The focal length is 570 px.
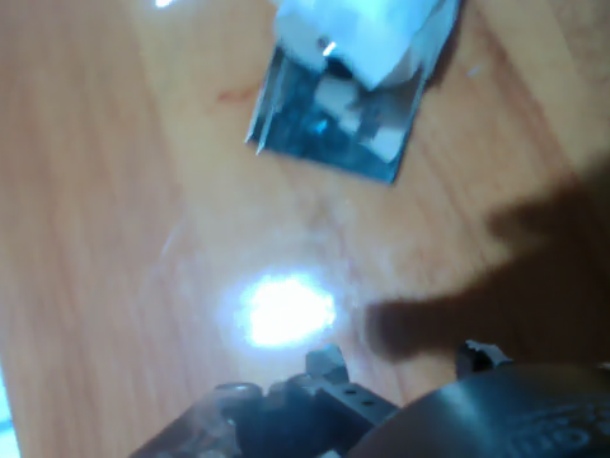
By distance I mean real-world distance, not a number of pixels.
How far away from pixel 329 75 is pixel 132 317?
21.2 cm

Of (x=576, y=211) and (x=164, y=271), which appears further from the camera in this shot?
(x=164, y=271)

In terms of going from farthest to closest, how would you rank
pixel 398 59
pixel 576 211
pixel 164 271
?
pixel 164 271 > pixel 576 211 > pixel 398 59

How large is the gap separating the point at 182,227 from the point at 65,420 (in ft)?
0.51

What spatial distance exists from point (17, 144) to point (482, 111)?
0.33 m

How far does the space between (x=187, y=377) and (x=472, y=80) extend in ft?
0.90

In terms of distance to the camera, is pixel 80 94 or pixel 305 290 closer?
pixel 305 290

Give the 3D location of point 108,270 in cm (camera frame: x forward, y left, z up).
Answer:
(40.0, 13.7, -2.9)

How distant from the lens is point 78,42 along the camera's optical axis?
16.41 inches

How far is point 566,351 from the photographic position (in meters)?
0.36

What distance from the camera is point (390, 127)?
38.2 centimetres

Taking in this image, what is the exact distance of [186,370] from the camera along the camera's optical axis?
38.8cm

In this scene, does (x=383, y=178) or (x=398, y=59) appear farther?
(x=383, y=178)

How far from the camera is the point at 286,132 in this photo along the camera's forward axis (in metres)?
0.39

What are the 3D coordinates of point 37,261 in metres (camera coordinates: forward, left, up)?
(0.407, 0.189, -0.023)

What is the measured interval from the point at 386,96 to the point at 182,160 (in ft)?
0.48

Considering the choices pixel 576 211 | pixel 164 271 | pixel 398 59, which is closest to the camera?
pixel 398 59

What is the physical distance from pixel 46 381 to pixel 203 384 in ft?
0.37

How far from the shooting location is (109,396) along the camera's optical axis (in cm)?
39.3

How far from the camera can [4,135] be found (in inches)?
16.44

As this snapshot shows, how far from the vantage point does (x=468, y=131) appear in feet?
1.25

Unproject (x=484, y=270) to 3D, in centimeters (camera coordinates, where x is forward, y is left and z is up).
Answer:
(37.1, -11.5, -2.7)

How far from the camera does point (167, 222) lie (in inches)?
15.70
